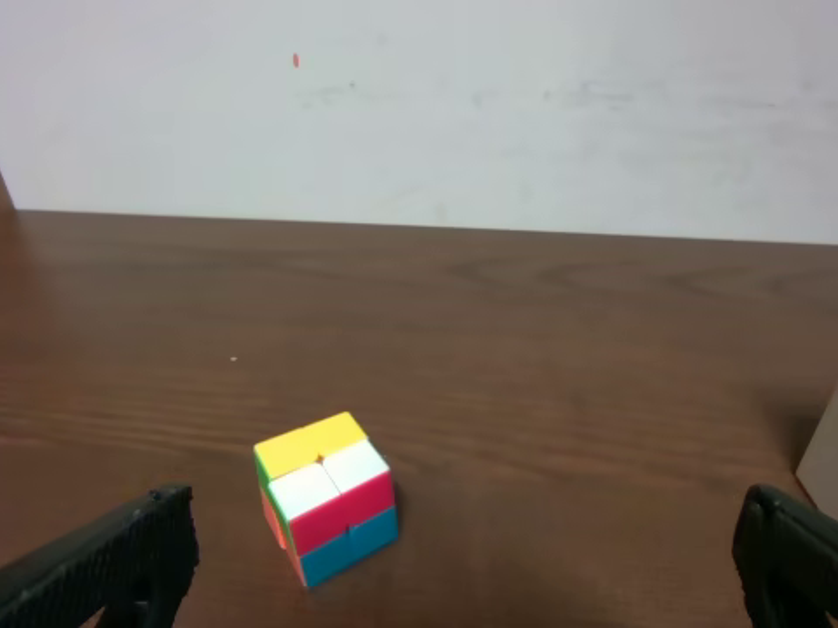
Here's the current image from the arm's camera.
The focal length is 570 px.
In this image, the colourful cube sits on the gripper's left.
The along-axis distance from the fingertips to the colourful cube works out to 11.1 centimeters.
